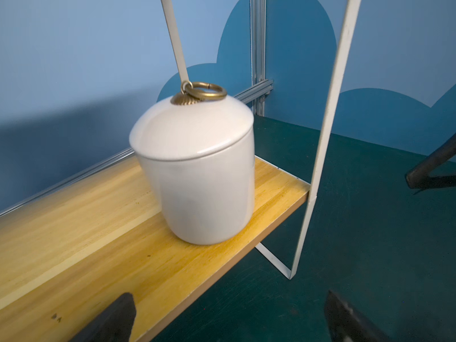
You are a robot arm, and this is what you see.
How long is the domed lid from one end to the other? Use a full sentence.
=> Tip to tip, the domed lid measures about 6.9 cm.
